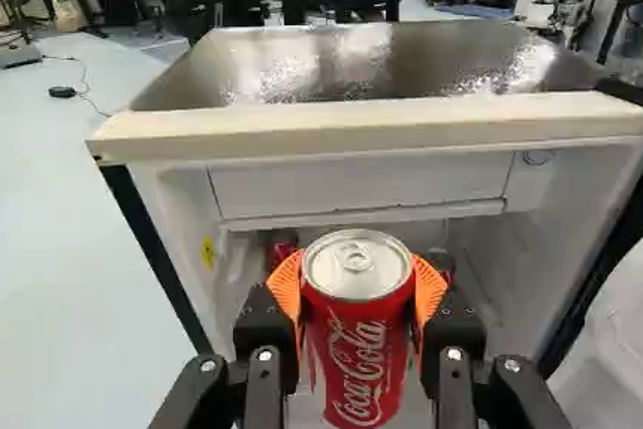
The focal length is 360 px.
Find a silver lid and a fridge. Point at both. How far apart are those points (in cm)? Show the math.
Silver lid: at (352, 265), depth ≈ 17.3 cm
Fridge: at (479, 142), depth ≈ 27.6 cm
Offset in the image plane ≈ 12.6 cm
Depth offset = 27.6 - 17.3 = 10.3 cm
Straight-line distance = √(offset in the image plane² + depth offset²) = √(12.6² + 10.3²) = 16.3 cm
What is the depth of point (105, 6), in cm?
440.4
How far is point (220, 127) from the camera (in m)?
0.260
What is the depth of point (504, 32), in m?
0.501
